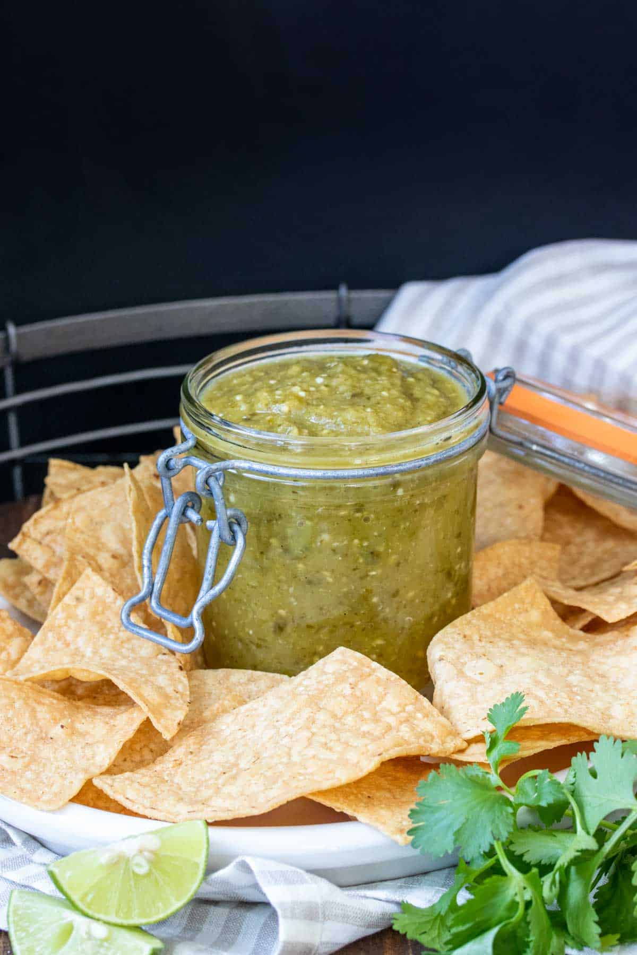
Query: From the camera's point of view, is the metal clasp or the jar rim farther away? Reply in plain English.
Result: The jar rim, by depth.
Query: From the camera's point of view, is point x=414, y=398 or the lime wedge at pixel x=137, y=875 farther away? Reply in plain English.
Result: Point x=414, y=398, by depth.
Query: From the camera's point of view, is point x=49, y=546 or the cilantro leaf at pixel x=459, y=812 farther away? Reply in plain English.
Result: Point x=49, y=546, by depth.
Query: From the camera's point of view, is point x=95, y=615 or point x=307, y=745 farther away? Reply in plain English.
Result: Point x=95, y=615, by depth.
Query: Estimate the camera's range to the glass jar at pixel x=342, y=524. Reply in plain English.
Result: 488 mm from the camera.
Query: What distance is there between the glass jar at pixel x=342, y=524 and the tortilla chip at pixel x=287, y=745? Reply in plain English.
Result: It comes to 69 mm.
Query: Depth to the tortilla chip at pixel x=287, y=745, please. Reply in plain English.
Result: About 456 mm from the camera.
